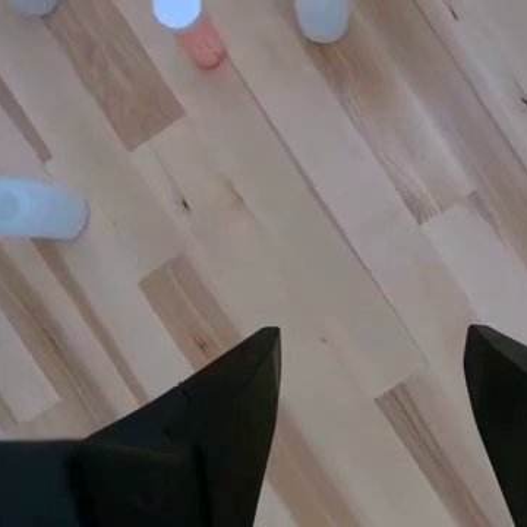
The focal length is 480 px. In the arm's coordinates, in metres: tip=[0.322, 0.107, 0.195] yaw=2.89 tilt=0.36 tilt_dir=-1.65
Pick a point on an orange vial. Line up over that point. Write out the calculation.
Orange vial: pixel (199, 41)
Going straight down, the gripper lands at: (365, 294)
Error right in the picture ≈ -0.098 m
Error up in the picture ≈ 0.150 m
Picture right, in the arm's axes = (cos(yaw), sin(yaw)) = (cos(2.89), sin(2.89)) = (-0.969, 0.249)
Picture up, in the arm's axes = (-sin(yaw), cos(yaw)) = (-0.249, -0.969)
Move = error right · picture right + error up · picture up = -0.098 · (-0.969, 0.249) + 0.150 · (-0.249, -0.969) = (0.058, -0.170) m
Target = tip + move = (0.322, 0.107) + (0.058, -0.170) = (0.380, -0.063) m
Distance to move = √(0.058² + (-0.170)²) = 0.180 m
Lined up before moving (within 0.02 m)? 0.180 ≥ 0.02, so no
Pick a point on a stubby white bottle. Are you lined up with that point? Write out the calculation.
Stubby white bottle: pixel (327, 24)
Going straight down, the gripper lands at: (365, 294)
Error right in the picture ≈ -0.024 m
Error up in the picture ≈ 0.165 m
Picture right, in the arm's axes = (cos(yaw), sin(yaw)) = (cos(2.89), sin(2.89)) = (-0.969, 0.249)
Picture up, in the arm's axes = (-sin(yaw), cos(yaw)) = (-0.249, -0.969)
Move = error right · picture right + error up · picture up = -0.024 · (-0.969, 0.249) + 0.165 · (-0.249, -0.969) = (-0.018, -0.166) m
Target = tip + move = (0.322, 0.107) + (-0.018, -0.166) = (0.304, -0.059) m
Distance to move = √((-0.018)² + (-0.166)²) = 0.167 m
Lined up (within 0.02 m)? 0.167 ≥ 0.02, so no
